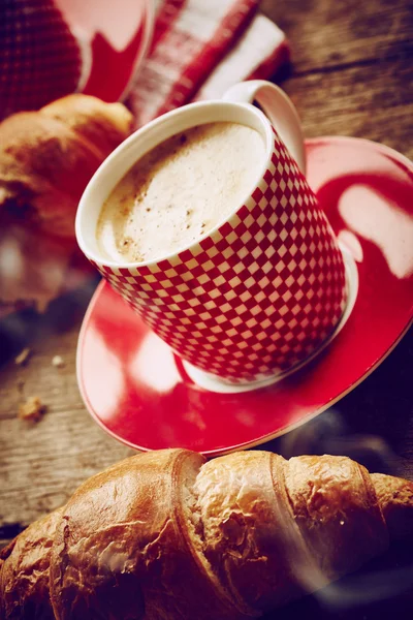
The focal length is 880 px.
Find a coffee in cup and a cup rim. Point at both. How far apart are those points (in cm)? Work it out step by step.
Coffee in cup: pixel (179, 192), depth ~ 31.9 cm
Cup rim: pixel (141, 136), depth ~ 32.9 cm
Gap in the image plane ~ 2.6 cm
Depth gap = 32.9 - 31.9 = 1.0 cm
Distance = sqrt(gap in the image plane**2 + depth gap**2) = sqrt(2.6**2 + 1.0**2) = 2.8 cm
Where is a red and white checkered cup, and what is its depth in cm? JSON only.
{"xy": [241, 260], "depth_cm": 28.5}
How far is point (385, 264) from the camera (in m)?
0.319
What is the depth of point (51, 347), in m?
0.407
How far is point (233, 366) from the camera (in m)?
0.316
